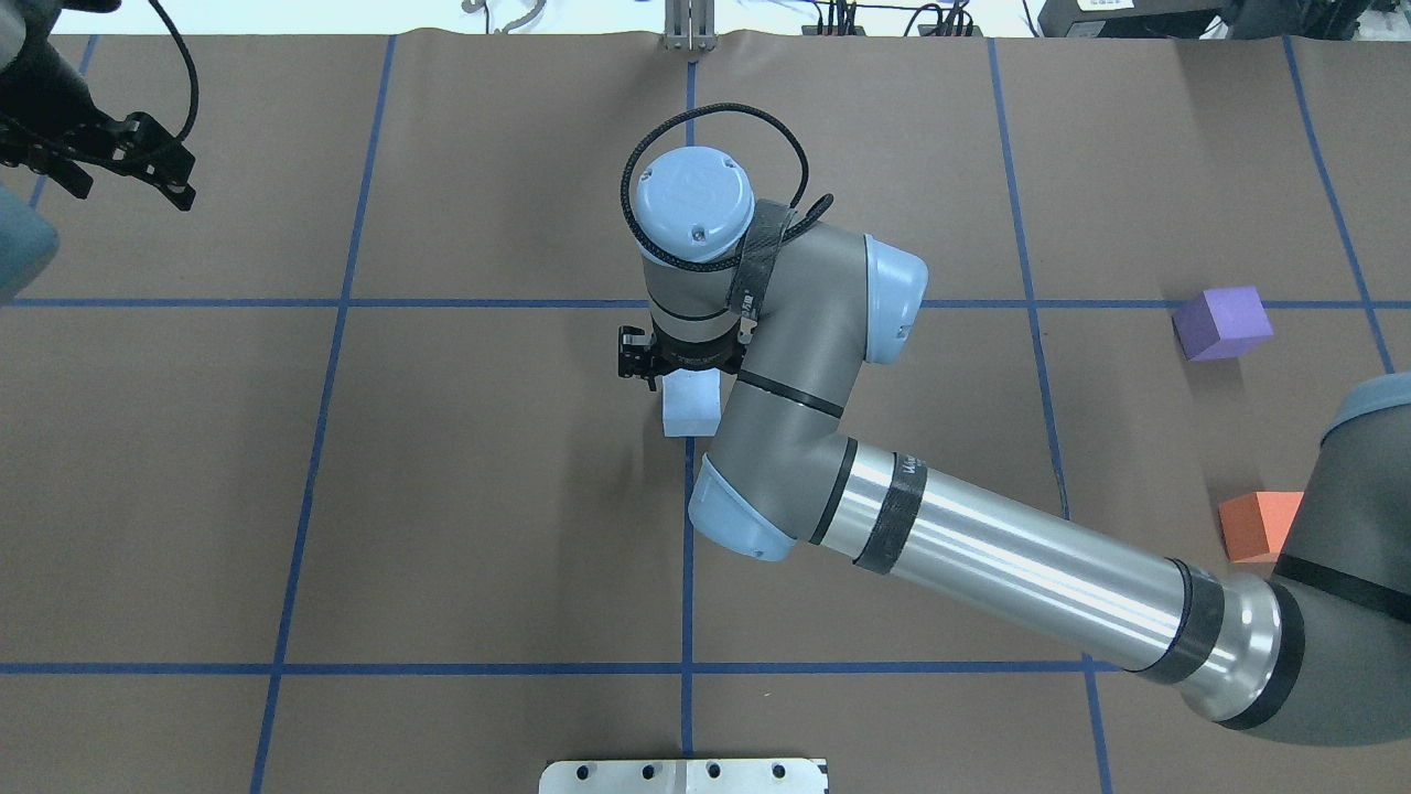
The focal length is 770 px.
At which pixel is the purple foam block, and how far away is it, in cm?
(1218, 322), 83.2 cm
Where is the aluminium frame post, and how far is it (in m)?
(689, 24), 0.992 m
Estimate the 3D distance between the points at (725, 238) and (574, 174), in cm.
54.9
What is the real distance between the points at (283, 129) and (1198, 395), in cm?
114.7
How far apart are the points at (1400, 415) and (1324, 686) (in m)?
0.167
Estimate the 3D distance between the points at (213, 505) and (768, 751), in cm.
62.1
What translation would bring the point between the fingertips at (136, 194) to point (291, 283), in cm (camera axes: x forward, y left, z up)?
23.2, -0.9, -4.4
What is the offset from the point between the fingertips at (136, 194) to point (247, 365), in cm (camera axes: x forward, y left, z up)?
19.3, 1.9, -14.0
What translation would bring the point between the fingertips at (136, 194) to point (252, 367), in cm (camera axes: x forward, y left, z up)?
19.3, 1.3, -14.3
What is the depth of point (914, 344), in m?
0.885
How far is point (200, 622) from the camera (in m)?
0.762
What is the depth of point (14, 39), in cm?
50.0
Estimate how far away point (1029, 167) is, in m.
0.976
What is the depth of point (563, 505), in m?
0.815
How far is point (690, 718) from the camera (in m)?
0.741
